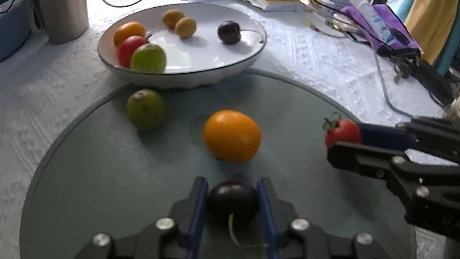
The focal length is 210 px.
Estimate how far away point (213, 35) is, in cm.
23.8
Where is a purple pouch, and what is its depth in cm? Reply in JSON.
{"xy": [385, 13], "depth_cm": 37.1}
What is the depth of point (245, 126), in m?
0.129
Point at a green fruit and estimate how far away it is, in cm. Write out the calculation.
Location: (146, 109)
Edges: (141, 89), (149, 131)
Apparent span = sqrt((149 - 141)^2 + (131 - 89)^2) = 43 px
Physical span: about 3.0 cm
Depth = focal length * physical span / apparent span = 210 * 3.0 / 43 = 14.7 cm
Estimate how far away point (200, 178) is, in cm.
11.6
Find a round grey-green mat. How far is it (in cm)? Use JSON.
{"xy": [93, 185], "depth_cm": 11.8}
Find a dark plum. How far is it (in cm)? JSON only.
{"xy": [229, 32], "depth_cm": 21.3}
